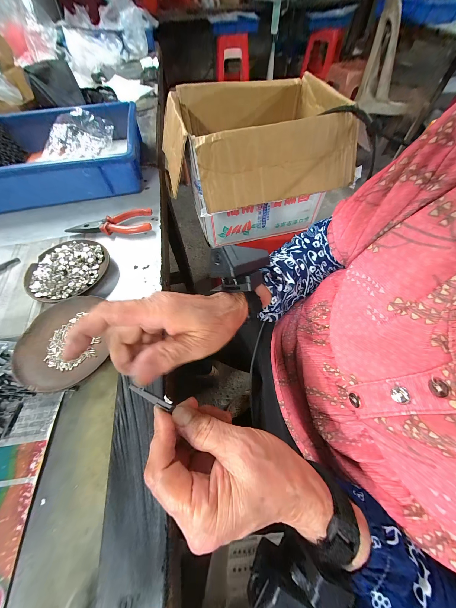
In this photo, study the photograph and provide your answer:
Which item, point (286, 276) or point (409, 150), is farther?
point (286, 276)

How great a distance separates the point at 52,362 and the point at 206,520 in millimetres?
226

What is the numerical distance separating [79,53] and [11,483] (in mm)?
1403

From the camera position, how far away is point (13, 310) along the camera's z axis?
27.8 cm

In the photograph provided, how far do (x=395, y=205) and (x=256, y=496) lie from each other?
23.3cm

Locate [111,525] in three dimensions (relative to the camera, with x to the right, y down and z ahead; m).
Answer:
(-0.092, 0.175, 0.158)

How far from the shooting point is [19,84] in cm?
67.1

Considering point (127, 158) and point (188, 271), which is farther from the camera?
point (188, 271)

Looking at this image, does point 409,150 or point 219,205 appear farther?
point 219,205

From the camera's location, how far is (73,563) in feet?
0.517

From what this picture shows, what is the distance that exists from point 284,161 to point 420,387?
0.361m

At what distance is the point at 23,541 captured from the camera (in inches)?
6.43

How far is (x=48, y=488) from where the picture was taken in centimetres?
18.0

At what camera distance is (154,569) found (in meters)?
0.148

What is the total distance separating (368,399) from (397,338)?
57 mm

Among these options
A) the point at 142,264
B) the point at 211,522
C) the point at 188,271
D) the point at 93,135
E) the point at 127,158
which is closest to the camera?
the point at 211,522

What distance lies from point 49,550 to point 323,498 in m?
0.222

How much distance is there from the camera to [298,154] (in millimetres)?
337

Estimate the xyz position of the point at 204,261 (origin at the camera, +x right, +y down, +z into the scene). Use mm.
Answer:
(-140, -257, 1210)

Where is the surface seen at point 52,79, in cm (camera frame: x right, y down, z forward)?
(-44.8, -57.3, 51.0)

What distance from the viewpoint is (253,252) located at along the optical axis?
0.208 m

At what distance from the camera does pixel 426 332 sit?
13.9 cm

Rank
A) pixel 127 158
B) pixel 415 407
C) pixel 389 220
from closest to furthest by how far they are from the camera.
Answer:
pixel 415 407 → pixel 389 220 → pixel 127 158
